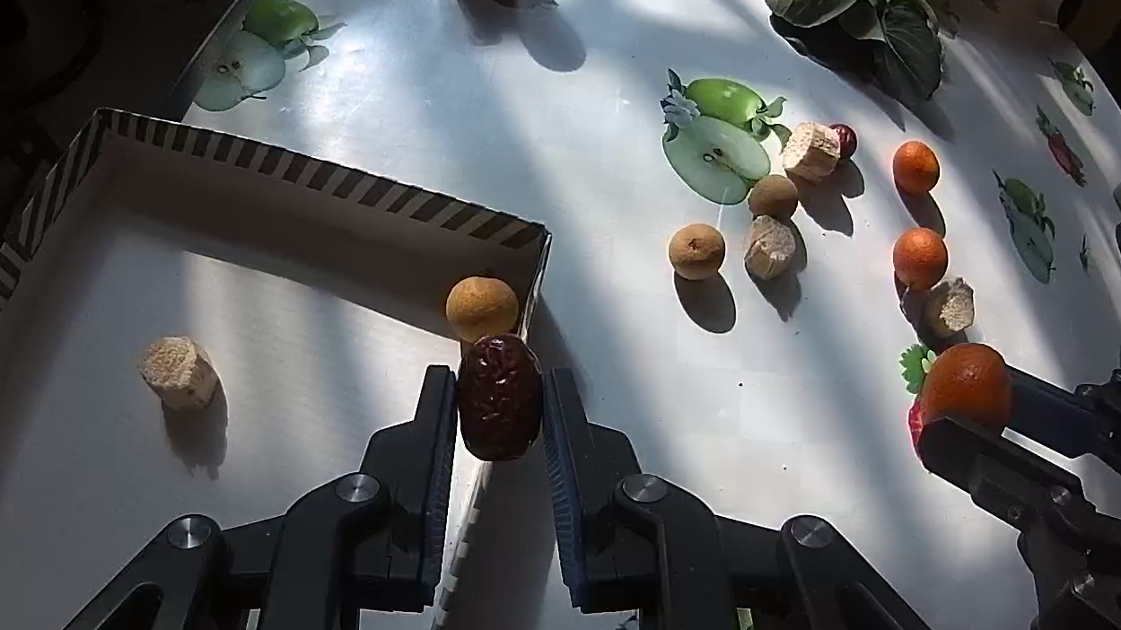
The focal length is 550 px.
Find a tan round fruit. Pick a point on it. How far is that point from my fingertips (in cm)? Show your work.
Where the fingertips would meet: pixel (494, 398), depth ≈ 13.1 cm
Tan round fruit: pixel (483, 308), depth ≈ 19.7 cm
Forward = object depth - fingertip depth = 19.7 - 13.1 = 6.6 cm
Right of the fingertips ≈ -0.4 cm
Down from the fingertips ≈ -1.6 cm
Distance = sqrt(forward^2 + right^2 + down^2) = sqrt(6.6^2 + (-0.4)^2 + (-1.6)^2) = 6.8 cm
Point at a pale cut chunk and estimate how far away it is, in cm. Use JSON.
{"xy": [180, 373], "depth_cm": 17.6}
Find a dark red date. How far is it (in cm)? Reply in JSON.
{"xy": [501, 398], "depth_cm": 11.4}
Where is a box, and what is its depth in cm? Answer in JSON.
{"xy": [324, 176], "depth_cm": 21.3}
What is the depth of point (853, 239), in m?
0.246
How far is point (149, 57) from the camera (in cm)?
139.4
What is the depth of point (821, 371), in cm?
21.3
